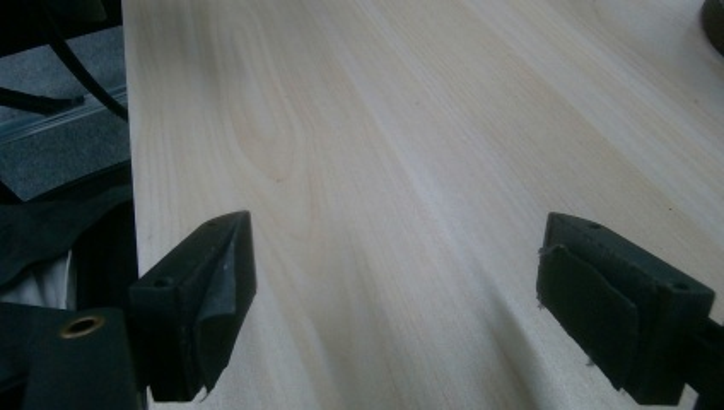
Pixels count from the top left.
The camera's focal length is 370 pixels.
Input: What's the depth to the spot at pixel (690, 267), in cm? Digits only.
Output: 12.1
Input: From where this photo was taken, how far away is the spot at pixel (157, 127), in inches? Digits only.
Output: 7.1
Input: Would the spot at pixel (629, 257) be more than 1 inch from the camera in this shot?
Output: yes
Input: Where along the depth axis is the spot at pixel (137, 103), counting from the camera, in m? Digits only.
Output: 0.191
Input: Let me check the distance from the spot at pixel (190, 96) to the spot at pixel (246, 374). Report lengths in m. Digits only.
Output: 0.142
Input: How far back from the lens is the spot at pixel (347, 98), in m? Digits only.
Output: 0.180
